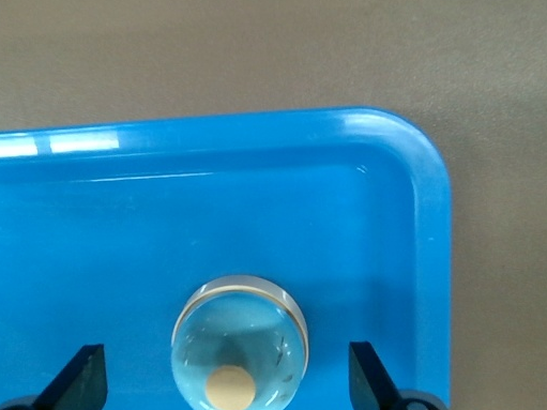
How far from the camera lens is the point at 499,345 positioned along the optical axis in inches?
8.05

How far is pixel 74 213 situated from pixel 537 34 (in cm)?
22.6

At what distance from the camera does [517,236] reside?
196 millimetres

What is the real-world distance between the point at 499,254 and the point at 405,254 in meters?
0.056

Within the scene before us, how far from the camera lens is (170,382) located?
21.1cm

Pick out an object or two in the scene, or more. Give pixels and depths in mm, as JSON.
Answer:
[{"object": "pale blue domed bell", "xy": [241, 361], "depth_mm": 166}, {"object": "blue tray", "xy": [123, 252], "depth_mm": 201}]

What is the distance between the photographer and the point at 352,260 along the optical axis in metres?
0.197

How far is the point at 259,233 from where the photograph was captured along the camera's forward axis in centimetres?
19.7

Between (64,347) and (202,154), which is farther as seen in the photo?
(64,347)

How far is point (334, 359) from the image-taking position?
8.11 inches

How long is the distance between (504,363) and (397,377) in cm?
5.9

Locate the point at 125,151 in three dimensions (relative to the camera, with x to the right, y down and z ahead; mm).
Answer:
(-59, -21, 163)

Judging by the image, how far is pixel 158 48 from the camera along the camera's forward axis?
187mm

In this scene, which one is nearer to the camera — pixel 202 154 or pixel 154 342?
pixel 202 154

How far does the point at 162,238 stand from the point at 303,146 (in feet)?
0.279

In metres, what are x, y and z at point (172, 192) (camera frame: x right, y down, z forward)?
(-0.048, -0.006, 0.195)

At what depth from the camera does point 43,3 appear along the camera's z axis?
18.5 cm

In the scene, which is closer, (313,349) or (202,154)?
(202,154)
